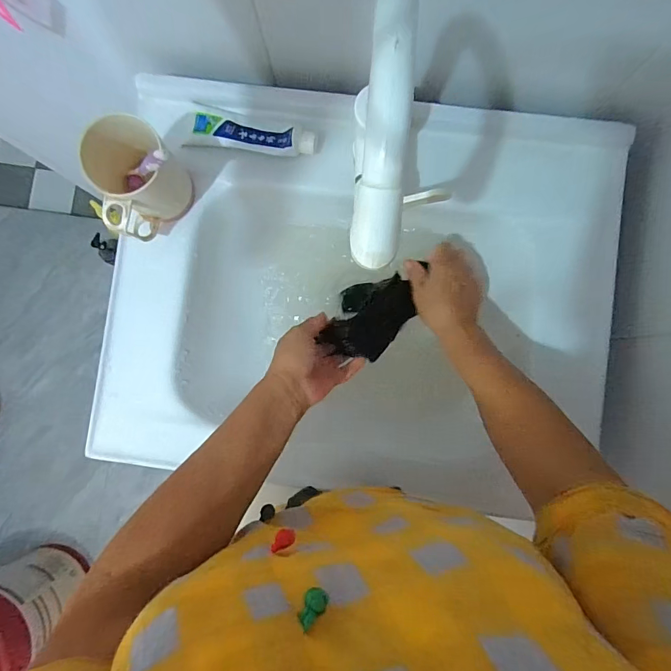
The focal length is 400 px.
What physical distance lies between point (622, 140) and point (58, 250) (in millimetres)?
1486

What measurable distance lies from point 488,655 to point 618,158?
52.7cm

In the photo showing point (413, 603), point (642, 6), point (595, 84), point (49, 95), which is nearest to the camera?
point (413, 603)

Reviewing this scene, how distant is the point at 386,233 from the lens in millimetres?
221

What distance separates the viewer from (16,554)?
49.11 inches

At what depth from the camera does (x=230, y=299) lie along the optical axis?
1.822 ft

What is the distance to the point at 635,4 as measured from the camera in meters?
0.380

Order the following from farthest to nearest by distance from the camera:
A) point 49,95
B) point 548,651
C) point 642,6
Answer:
point 49,95
point 642,6
point 548,651

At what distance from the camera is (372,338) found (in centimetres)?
48.7

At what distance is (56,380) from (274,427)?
49.68 inches

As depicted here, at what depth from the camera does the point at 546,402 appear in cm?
37.1

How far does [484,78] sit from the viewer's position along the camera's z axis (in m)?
0.462

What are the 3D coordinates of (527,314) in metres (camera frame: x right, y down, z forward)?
(0.230, -0.025, 0.482)

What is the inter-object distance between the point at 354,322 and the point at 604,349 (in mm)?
289

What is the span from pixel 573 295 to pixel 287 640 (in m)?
0.454

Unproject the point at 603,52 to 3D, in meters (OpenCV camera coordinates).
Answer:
(0.279, -0.295, 0.419)

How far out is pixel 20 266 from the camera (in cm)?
128.3

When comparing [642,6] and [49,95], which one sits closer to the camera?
[642,6]

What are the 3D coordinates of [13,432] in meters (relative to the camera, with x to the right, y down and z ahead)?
(-1.002, 0.302, 1.250)

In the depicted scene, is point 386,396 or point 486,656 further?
point 386,396

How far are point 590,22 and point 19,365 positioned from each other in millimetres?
1573

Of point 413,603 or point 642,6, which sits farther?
point 642,6

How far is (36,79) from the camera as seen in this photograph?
2.549 feet
